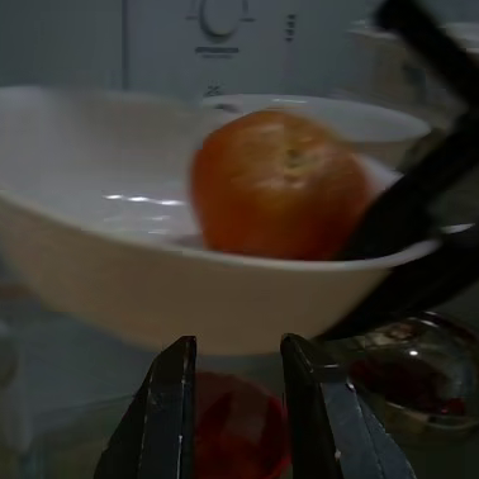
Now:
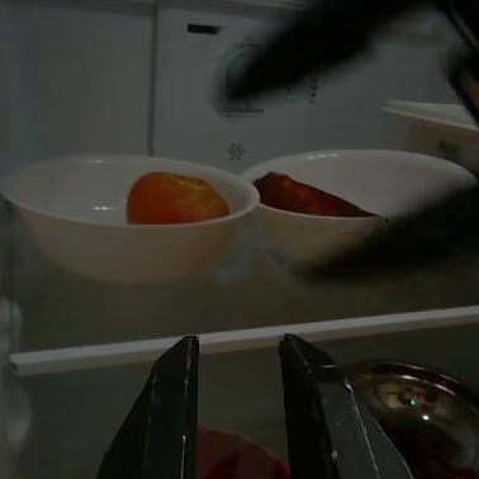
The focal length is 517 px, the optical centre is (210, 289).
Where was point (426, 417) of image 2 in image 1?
[414, 353]
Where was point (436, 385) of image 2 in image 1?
[422, 321]
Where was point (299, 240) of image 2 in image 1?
hidden
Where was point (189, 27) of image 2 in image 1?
out of view
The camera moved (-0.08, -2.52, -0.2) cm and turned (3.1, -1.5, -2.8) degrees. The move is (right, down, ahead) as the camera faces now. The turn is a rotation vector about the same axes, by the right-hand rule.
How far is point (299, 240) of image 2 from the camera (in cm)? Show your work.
In image 1: hidden, so can't triangulate
Depth: about 33.5 cm
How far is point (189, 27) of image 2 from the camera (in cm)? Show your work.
In image 1: out of view, so can't triangulate
Depth: about 45.5 cm
